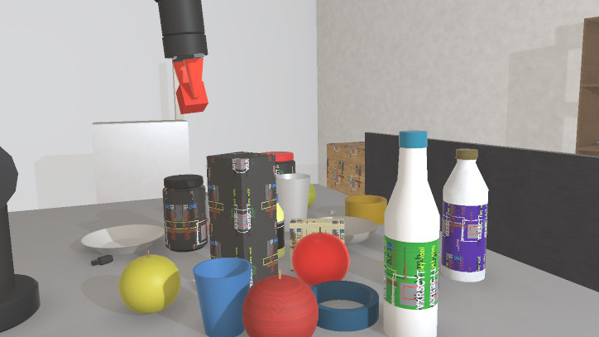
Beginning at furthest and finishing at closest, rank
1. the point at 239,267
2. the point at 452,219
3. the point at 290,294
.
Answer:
1. the point at 452,219
2. the point at 239,267
3. the point at 290,294

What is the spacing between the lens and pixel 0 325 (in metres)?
0.521

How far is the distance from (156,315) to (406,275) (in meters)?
0.316

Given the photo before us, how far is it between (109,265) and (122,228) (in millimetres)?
162

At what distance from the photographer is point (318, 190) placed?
1.350 meters

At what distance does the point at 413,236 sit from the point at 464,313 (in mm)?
164

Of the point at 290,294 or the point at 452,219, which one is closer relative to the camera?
the point at 290,294

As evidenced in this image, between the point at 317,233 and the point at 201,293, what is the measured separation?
204 mm

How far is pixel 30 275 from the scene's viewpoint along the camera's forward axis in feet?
2.304

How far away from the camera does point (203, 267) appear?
0.537m

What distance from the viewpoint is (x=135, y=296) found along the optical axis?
53.9 centimetres

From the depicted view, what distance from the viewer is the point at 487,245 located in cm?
104.5

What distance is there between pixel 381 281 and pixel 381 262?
77 mm

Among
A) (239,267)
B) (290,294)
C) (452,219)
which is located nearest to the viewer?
(290,294)

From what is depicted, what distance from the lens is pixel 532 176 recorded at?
92.0 centimetres

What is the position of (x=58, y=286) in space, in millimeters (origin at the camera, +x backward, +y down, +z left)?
(-659, 175, 360)

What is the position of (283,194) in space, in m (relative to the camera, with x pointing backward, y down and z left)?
(-0.904, 0.052, 0.033)

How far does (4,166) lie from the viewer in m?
0.513

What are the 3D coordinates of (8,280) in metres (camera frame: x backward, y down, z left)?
(-0.555, 0.141, 0.366)

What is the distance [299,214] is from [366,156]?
653 millimetres

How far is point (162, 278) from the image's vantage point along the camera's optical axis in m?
0.550

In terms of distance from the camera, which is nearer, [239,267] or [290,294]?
[290,294]
